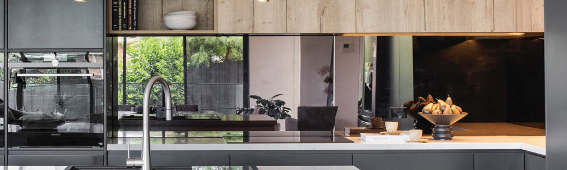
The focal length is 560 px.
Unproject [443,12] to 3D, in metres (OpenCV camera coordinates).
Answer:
(0.99, -0.46, 3.78)

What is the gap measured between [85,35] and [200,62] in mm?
864

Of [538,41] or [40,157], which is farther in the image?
[538,41]

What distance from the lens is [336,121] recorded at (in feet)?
12.9

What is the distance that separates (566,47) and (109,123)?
250 centimetres

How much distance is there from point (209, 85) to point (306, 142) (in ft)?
2.58

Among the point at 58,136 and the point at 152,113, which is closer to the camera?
the point at 58,136

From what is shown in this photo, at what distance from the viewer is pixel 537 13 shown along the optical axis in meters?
3.87

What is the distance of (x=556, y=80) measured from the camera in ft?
9.52

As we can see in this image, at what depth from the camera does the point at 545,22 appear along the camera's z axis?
9.78 ft

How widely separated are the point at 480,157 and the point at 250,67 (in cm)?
149

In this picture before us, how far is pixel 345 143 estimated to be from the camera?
138 inches

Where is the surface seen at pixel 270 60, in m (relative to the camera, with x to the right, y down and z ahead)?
(-0.09, -0.17, 3.81)

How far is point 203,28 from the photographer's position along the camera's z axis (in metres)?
3.76

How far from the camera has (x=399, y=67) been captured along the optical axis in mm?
3991

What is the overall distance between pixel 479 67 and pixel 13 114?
3093 millimetres

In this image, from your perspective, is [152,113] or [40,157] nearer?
[40,157]

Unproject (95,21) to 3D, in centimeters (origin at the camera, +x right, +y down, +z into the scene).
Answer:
(-111, -38, 318)

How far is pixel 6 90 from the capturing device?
314 cm

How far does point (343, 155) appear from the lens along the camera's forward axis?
346 centimetres

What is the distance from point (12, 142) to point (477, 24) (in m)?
3.00
